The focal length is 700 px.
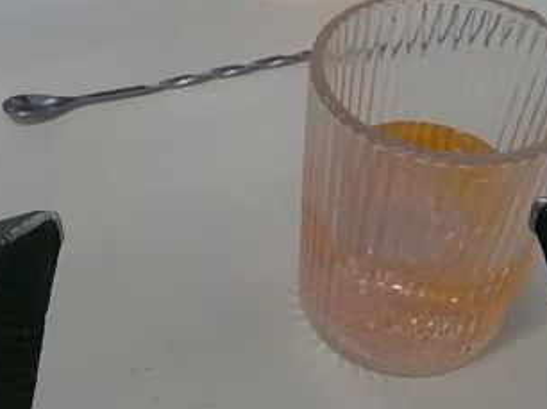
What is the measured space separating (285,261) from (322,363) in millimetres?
42

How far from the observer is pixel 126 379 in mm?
222

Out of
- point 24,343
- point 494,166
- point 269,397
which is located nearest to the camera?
point 24,343

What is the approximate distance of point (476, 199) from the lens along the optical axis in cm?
16.3

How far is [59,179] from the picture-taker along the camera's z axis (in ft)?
0.905

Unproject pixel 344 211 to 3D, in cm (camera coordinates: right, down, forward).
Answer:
(1.8, 0.2, 18.0)

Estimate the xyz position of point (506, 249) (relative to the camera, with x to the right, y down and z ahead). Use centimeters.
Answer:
(5.9, 1.1, 18.2)

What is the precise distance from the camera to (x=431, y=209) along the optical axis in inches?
6.56

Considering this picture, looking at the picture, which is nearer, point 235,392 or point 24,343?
point 24,343

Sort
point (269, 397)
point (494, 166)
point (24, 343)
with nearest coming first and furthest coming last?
point (24, 343) → point (494, 166) → point (269, 397)

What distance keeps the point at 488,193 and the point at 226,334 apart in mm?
107

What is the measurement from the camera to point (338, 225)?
186 millimetres

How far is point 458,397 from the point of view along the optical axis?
221 mm

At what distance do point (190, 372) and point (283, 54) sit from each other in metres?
0.168

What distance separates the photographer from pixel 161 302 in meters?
0.241

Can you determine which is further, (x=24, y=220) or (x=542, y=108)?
(x=542, y=108)

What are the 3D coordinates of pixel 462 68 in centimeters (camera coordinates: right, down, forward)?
(5.3, -3.8, 19.9)

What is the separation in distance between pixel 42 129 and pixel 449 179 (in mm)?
195

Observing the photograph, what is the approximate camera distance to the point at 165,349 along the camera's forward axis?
23.0 cm

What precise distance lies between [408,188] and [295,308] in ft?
0.297

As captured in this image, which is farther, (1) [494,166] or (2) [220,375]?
(2) [220,375]

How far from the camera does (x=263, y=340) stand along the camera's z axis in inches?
9.19

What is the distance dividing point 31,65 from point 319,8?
0.146m
